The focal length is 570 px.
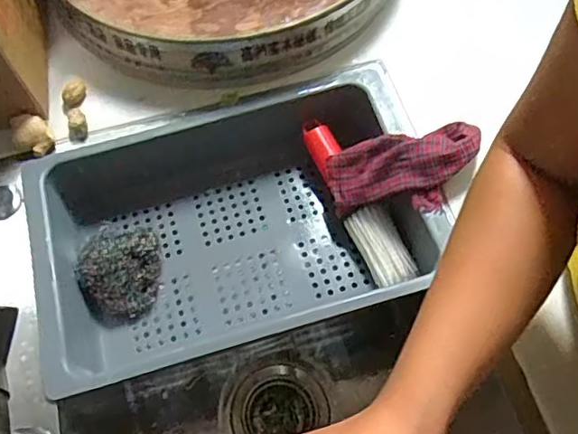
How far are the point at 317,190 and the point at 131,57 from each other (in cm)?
25.0

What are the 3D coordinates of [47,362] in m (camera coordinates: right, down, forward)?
(-0.214, 0.128, 0.497)

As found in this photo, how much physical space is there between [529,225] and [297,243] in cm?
30.5

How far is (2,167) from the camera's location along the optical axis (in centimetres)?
57.9

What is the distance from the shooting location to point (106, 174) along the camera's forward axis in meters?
0.62

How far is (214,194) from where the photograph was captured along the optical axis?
655mm

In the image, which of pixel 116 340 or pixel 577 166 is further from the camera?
pixel 116 340

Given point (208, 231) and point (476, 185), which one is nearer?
point (476, 185)

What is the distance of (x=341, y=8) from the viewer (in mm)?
585

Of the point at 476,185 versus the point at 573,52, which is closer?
the point at 573,52

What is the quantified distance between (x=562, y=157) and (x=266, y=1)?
353 millimetres

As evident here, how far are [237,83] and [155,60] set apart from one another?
9.0cm

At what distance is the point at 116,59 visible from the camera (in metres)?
0.63

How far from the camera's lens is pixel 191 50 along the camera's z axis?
22.45 inches

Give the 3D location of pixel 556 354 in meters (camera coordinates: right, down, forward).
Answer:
(0.226, 0.117, 0.492)

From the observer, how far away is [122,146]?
595mm

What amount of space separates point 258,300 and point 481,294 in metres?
0.30

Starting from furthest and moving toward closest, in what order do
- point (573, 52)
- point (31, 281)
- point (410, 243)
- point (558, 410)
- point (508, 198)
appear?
point (410, 243) → point (31, 281) → point (558, 410) → point (508, 198) → point (573, 52)

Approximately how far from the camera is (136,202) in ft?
2.18

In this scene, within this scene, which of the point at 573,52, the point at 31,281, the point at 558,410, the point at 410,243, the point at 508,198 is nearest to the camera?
the point at 573,52

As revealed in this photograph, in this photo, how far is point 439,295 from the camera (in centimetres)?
35.4

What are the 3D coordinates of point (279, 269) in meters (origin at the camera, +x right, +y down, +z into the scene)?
(-0.010, 0.057, 0.612)

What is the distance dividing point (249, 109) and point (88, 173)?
7.35 inches
